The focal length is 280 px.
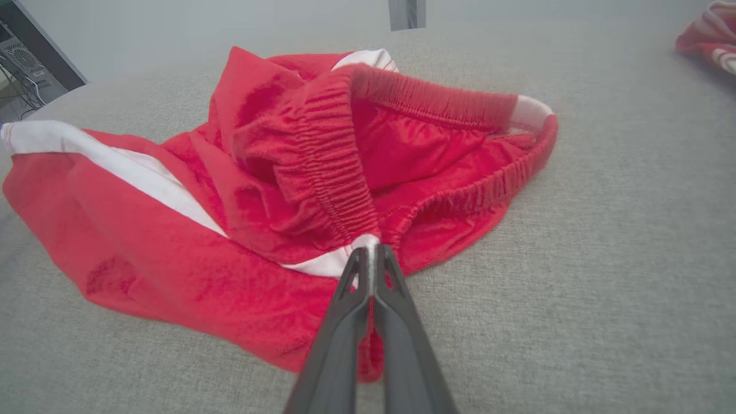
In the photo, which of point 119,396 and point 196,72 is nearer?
point 119,396

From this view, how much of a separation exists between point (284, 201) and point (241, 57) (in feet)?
0.34

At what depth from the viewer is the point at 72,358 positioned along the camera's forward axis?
0.444 ft

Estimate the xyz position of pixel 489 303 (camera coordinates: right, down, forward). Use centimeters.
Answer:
(4.9, 3.0, 11.4)

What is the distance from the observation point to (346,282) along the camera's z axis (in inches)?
3.37

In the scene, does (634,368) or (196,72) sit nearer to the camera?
(634,368)

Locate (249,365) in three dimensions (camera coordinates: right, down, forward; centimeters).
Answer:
(-5.0, 5.6, 11.8)

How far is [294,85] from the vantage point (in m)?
0.15

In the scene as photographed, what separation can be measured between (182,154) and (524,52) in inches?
10.03

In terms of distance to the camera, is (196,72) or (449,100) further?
(196,72)

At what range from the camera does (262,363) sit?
0.12 meters

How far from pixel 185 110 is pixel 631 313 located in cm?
33.0

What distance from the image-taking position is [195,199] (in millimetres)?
121

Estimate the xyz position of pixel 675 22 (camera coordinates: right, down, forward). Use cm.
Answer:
(27.7, -18.7, 23.4)

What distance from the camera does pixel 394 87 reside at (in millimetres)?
127

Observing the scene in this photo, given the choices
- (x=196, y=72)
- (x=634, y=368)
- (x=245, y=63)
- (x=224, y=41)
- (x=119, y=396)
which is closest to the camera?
(x=634, y=368)

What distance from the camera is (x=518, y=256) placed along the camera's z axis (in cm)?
12.2

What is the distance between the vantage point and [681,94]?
165 mm

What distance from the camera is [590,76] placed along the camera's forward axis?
18.8cm

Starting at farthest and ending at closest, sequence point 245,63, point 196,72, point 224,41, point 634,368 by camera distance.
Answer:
point 224,41 > point 196,72 > point 245,63 > point 634,368

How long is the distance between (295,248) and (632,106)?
211 millimetres

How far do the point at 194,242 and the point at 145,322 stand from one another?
0.06m

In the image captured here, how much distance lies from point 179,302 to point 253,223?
0.04 metres
